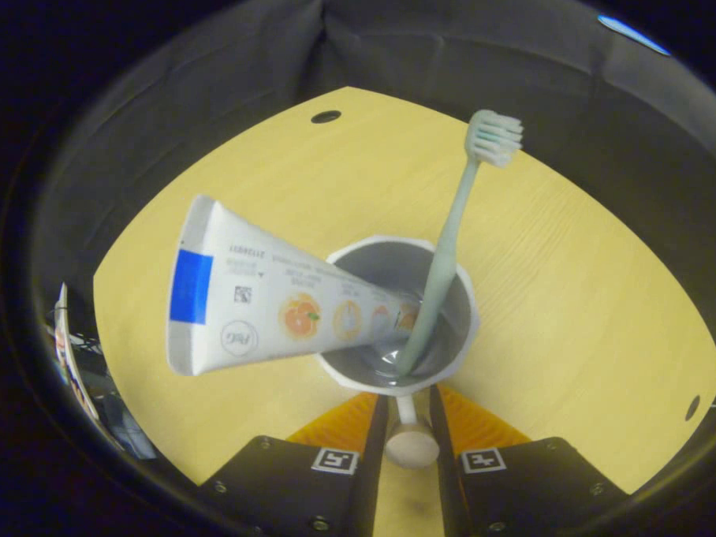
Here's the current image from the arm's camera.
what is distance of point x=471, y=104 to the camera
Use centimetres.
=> 33.4 cm
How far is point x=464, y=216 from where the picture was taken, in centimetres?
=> 27.2 cm
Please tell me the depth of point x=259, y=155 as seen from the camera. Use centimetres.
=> 40.8 cm
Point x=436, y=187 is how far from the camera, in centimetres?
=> 29.7 cm
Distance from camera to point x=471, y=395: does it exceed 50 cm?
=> no
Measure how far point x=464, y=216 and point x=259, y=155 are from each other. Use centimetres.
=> 38.4 cm
